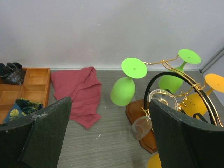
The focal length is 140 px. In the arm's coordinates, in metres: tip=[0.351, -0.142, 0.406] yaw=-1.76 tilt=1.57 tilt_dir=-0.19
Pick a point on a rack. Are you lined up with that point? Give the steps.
Rack: pixel (134, 112)
Spot straight below the gripper: (88, 164)
Error right in the image ≈ 0.167 m
Error up in the image ≈ 0.195 m
Image right, in the arm's axes = (cos(yaw), sin(yaw)) = (cos(-1.76), sin(-1.76)) = (-0.188, -0.982)
Image up, in the arm's axes = (-sin(yaw), cos(yaw)) = (0.982, -0.188)
Move = error right × image right + error up × image up = 0.167 × (-0.188, -0.982) + 0.195 × (0.982, -0.188) = (0.160, -0.201) m
Target = tip + move = (0.351, -0.142) + (0.160, -0.201) = (0.511, -0.343) m
Distance to move = √(0.160² + (-0.201)²) = 0.257 m
Lined up (within 0.02 m)? 0.257 ≥ 0.02, so no
